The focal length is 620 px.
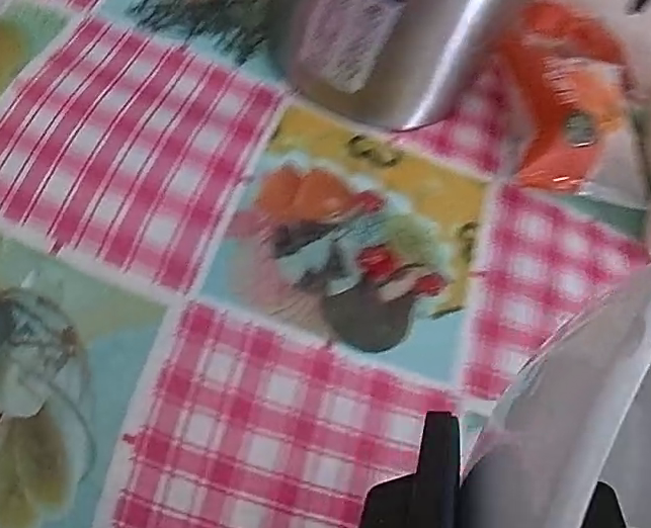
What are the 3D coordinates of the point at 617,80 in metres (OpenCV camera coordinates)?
(0.171, -0.113, 0.333)

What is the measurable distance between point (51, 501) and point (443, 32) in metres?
0.253

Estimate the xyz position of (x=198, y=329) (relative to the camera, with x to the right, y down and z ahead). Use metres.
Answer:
(-0.052, 0.026, 0.248)

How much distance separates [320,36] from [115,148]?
0.108 metres

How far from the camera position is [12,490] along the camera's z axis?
7.92 inches

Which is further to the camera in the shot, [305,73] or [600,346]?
[305,73]

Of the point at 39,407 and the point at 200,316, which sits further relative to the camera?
the point at 200,316

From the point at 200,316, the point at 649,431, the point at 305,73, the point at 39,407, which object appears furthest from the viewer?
the point at 305,73

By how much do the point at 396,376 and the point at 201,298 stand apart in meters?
0.088

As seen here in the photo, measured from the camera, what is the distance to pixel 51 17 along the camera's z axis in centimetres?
29.8

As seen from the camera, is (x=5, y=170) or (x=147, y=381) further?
(x=5, y=170)

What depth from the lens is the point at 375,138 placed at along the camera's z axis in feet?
1.040

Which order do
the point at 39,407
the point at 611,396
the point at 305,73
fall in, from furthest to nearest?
the point at 305,73 > the point at 39,407 > the point at 611,396

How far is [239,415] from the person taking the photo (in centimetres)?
23.6

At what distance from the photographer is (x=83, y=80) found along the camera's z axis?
0.285 meters

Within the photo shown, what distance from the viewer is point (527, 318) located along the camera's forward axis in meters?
0.286

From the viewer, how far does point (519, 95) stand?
0.323 metres

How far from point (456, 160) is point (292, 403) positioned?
159 mm

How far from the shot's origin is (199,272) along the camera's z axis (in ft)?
0.847

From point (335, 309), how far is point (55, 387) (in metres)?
0.123

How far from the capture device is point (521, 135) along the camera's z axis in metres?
0.321

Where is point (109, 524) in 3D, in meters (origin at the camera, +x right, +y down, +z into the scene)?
(-0.084, 0.093, 0.206)

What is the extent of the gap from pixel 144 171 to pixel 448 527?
228mm
